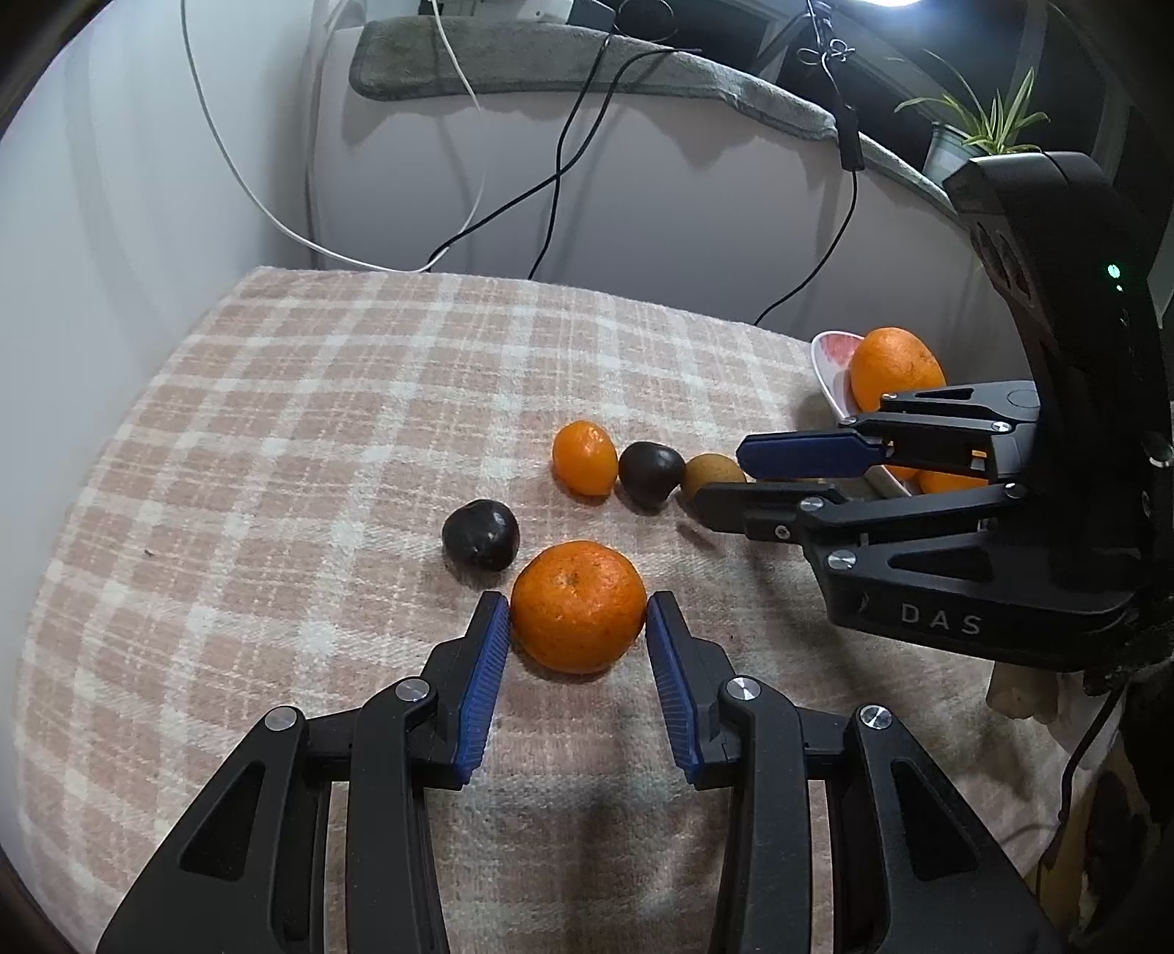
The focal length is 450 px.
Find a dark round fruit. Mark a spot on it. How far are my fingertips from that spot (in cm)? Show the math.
Where the fingertips would meet: at (577, 605), depth ≈ 13.1 cm
Dark round fruit: at (478, 534), depth ≈ 13.4 cm
Ahead = object depth - fingertip depth = 13.4 - 13.1 = 0.3 cm
Right of the fingertips ≈ -3.0 cm
Down from the fingertips ≈ -2.1 cm
Distance = sqrt(ahead^2 + right^2 + down^2) = sqrt(0.3^2 + (-3.0)^2 + (-2.1)^2) = 3.7 cm
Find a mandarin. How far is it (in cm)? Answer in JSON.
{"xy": [577, 604], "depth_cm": 11.3}
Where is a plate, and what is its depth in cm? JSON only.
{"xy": [833, 349], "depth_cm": 25.1}
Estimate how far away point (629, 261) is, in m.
0.405
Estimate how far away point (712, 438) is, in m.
0.209
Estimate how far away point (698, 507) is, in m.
0.157
